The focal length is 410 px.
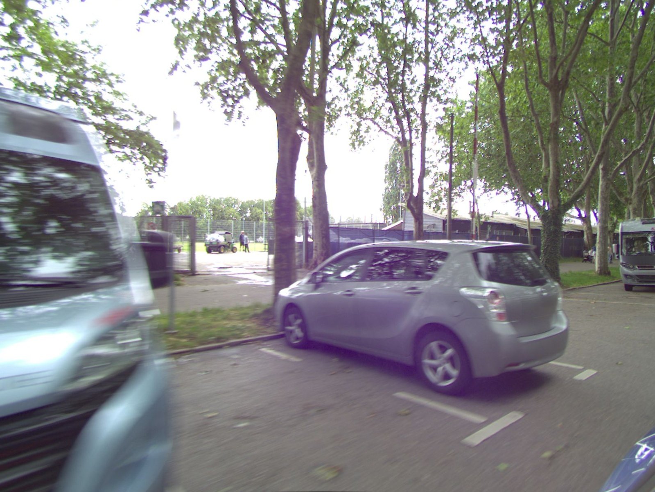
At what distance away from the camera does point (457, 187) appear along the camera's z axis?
28.7 meters

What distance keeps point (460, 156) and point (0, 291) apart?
1133 inches

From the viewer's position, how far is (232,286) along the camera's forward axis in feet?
41.5

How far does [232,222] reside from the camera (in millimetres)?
39745

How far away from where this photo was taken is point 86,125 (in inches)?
126

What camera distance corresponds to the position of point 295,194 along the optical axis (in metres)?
8.16

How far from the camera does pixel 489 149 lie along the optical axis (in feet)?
104

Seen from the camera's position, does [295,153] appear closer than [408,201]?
Yes

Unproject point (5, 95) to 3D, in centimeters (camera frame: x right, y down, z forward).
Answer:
(-214, -96, 267)

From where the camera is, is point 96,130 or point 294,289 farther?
point 294,289

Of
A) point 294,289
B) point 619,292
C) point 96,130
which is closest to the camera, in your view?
point 96,130

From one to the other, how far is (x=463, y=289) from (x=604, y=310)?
27.3 feet

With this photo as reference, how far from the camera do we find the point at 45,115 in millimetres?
2676

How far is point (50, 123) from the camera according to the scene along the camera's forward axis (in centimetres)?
257

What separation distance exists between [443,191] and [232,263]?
17083mm

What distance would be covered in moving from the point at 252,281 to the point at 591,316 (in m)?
9.64

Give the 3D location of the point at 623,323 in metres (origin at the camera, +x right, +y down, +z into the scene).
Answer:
(5.91, 1.49, 8.22)

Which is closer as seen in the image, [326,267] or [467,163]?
[326,267]

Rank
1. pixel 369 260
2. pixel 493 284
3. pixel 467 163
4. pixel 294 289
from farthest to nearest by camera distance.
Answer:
1. pixel 467 163
2. pixel 294 289
3. pixel 369 260
4. pixel 493 284

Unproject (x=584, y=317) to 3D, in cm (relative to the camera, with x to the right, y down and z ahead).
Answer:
(571, 152, 913)

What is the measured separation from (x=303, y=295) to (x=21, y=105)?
4.35 metres

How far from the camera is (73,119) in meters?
2.90

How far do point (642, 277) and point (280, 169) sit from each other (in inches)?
578
